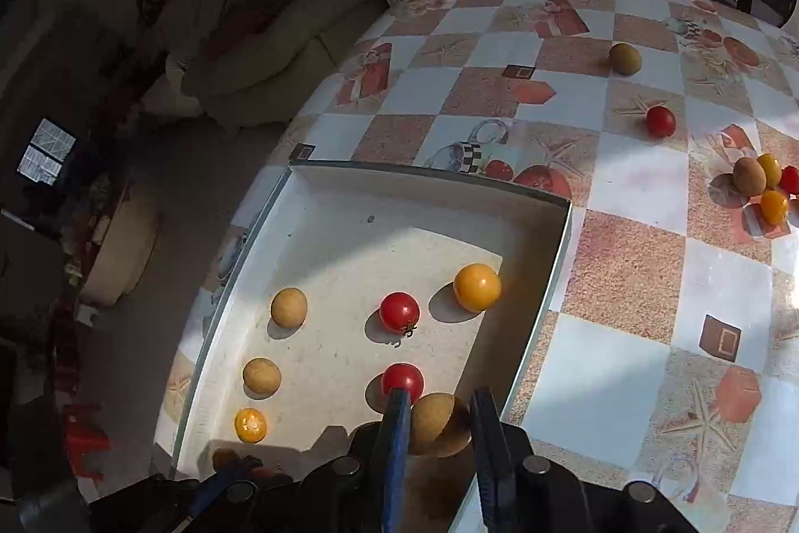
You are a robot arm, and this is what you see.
To place the yellow tomato at [476, 284] at the brown fruit at [623, 57], would a person move it down or up in the picture? up
Which way must the yellow tomato at [476, 284] move to reach the brown fruit at [623, 57], left or right? right
With the red tomato at [400, 375] as the fixed target, is the yellow tomato at [476, 284] moved down or up in the image? down
Would a finger opening of 0.037 m be too small for the yellow tomato at [476, 284]? Answer yes or no. no
To get to the brown fruit at [623, 57] in this view, which way must the red tomato at [400, 375] slide, left or right? right
